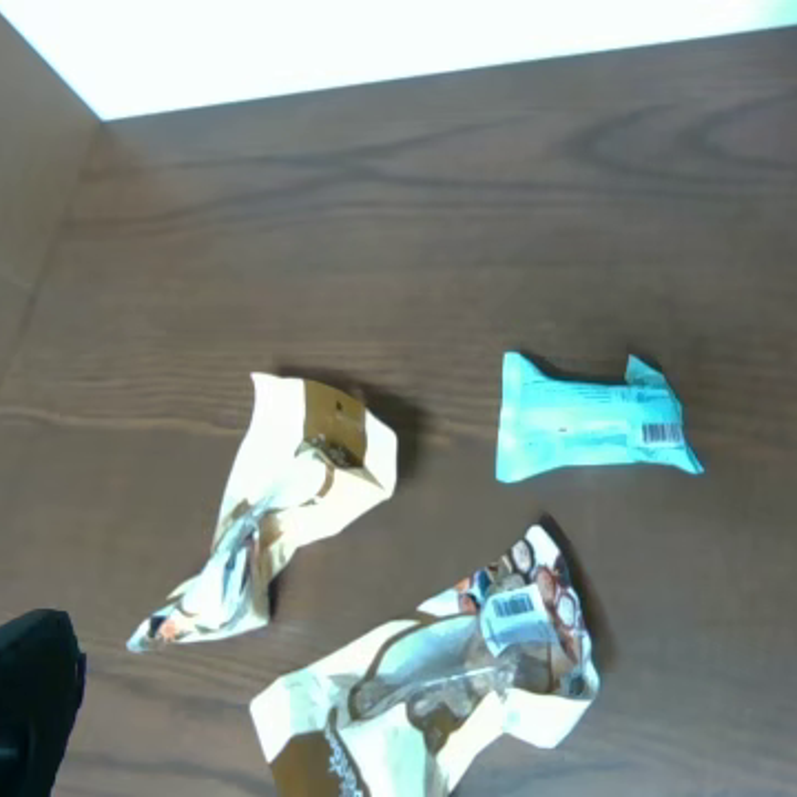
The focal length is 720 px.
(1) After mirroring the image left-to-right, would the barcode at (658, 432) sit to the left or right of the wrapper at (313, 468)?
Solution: left
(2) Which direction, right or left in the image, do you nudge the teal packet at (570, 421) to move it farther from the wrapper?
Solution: right
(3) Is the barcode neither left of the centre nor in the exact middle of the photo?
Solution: yes
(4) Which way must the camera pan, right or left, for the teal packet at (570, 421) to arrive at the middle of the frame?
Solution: right
